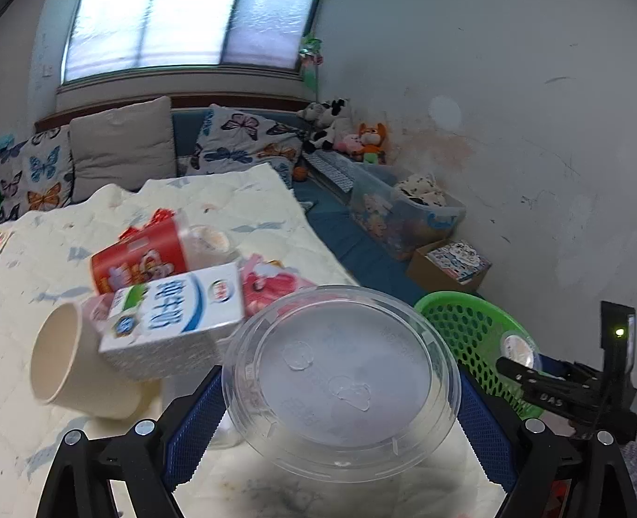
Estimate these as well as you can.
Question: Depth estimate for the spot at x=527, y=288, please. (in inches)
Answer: Around 32 inches

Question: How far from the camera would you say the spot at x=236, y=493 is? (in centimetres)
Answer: Around 15 centimetres

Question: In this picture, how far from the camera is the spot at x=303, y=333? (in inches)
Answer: Around 4 inches

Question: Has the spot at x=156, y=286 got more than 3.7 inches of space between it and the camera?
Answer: Yes

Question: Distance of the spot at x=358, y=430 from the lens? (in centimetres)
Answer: Around 9 centimetres

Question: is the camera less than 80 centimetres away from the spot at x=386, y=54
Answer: No

